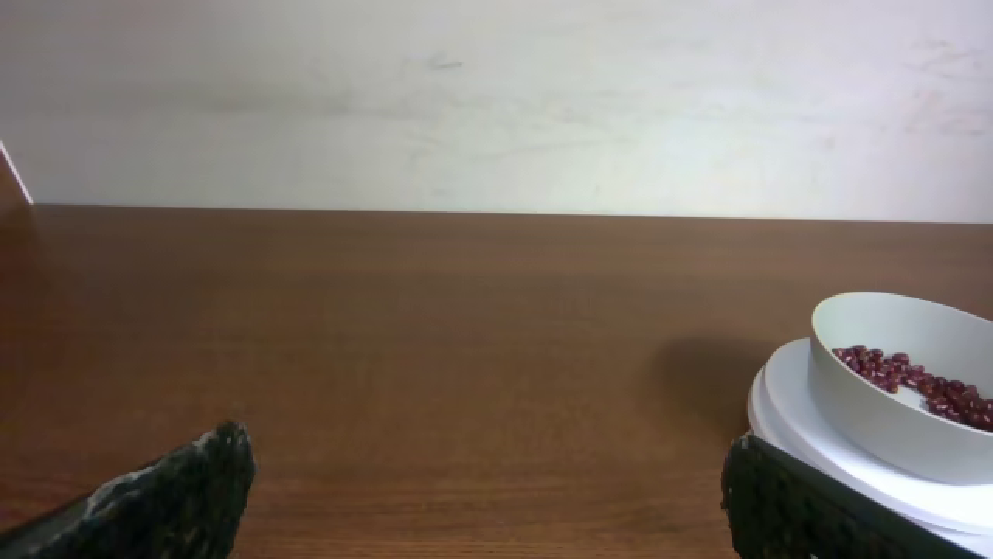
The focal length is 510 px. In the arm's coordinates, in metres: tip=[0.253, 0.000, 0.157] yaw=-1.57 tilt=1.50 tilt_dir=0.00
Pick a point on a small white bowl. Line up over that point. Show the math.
Small white bowl: at (939, 449)
Going straight down, the gripper lands: below the image
Offset right in the image ≈ 0.205 m
Offset up in the image ≈ 0.094 m
Image right, in the arm's axes = (cos(yaw), sin(yaw)) = (cos(-1.57), sin(-1.57)) = (0.001, -1.000)
Image up, in the arm's axes = (-sin(yaw), cos(yaw)) = (1.000, 0.001)
Move = offset right × image right + offset up × image up = 0.205 × (0.001, -1.000) + 0.094 × (1.000, 0.001) = (0.094, -0.205) m
Target = tip + move = (0.253, 0.000) + (0.094, -0.205) = (0.347, -0.205) m
Distance to move = √(0.094² + (-0.205)²) = 0.226 m
Already lined up (within 0.02 m)? 0.226 ≥ 0.02, so no
